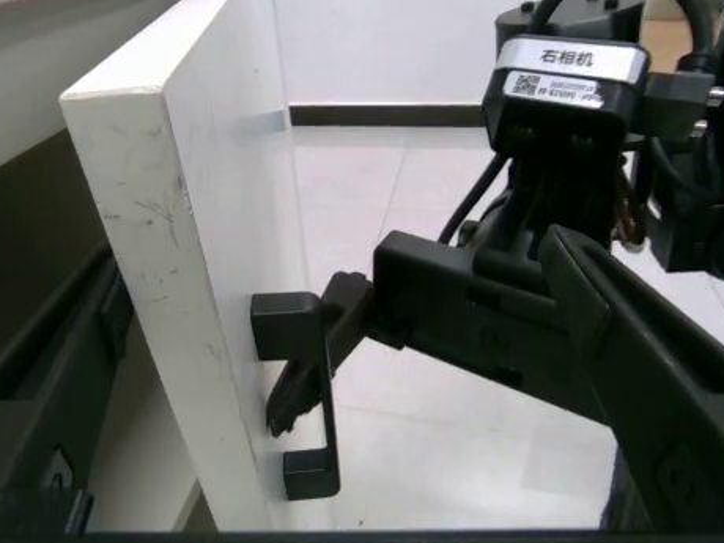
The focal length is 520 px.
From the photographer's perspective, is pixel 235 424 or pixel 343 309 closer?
pixel 235 424

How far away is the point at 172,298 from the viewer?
9.8cm

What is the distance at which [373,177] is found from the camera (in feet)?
4.73

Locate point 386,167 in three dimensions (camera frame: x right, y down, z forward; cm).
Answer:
(6.6, -29.6, 148.3)

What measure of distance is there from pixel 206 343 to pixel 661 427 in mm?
85

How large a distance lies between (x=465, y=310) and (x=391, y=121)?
1551 mm

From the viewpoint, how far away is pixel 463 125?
65.90 inches

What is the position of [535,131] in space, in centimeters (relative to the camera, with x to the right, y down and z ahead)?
(6.4, -5.2, 19.6)

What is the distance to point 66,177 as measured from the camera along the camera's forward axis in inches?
10.00

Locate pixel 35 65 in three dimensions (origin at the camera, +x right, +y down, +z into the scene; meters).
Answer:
(-0.149, -0.094, 0.220)

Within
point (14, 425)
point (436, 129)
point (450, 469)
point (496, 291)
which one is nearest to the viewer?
point (14, 425)

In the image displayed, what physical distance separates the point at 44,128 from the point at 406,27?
1.47 metres

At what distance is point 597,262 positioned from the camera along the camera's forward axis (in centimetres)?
11.8

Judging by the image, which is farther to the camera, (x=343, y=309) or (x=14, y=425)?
(x=343, y=309)

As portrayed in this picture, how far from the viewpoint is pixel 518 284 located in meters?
0.19

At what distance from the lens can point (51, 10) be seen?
0.22 metres

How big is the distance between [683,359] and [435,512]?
2.225 ft

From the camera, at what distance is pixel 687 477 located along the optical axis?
8.7 cm

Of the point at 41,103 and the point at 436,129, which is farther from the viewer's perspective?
the point at 436,129

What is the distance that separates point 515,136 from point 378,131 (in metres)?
1.52

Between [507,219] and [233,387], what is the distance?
141 millimetres

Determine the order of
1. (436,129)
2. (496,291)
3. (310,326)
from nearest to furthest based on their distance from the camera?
(310,326) → (496,291) → (436,129)

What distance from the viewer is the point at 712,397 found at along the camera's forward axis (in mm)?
86
